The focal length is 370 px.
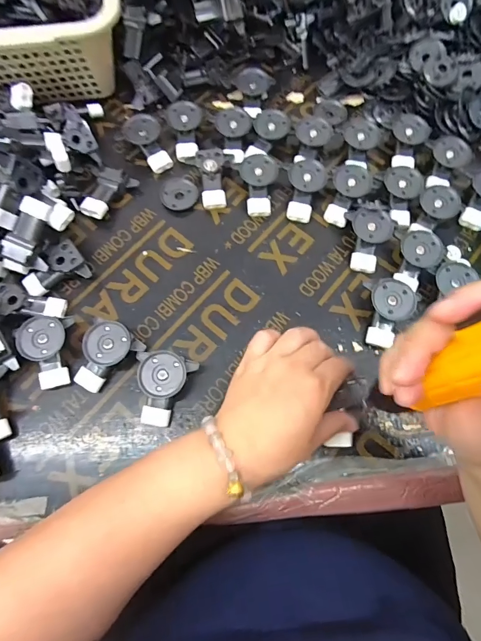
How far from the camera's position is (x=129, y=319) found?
383 millimetres

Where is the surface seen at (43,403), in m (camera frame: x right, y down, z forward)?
(-0.189, 0.079, 0.351)

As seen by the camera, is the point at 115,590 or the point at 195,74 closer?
the point at 115,590

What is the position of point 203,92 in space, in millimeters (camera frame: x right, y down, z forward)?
(-49, -305, 489)

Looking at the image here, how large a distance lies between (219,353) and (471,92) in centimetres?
42.9

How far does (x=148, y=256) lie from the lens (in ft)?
1.341

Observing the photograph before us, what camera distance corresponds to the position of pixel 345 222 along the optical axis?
16.33 inches

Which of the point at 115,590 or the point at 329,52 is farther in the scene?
the point at 329,52

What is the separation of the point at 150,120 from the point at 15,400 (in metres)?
0.344

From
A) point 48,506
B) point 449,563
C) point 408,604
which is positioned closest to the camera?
point 408,604

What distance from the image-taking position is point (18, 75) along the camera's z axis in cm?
42.0

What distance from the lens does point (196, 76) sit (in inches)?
18.95

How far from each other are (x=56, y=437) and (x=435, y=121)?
557 millimetres

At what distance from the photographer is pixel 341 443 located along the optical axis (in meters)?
0.337

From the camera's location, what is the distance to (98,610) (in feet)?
0.789

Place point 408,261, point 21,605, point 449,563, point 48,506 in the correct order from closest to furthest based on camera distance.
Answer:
point 21,605
point 48,506
point 408,261
point 449,563

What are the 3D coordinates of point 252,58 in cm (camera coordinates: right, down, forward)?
(1.7, -36.4, 50.8)

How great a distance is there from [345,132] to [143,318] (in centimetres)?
32.5

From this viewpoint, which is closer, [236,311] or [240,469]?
[240,469]

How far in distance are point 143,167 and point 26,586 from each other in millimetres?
418

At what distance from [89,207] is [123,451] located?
0.857 ft

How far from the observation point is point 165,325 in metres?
0.383

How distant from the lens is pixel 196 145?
446mm
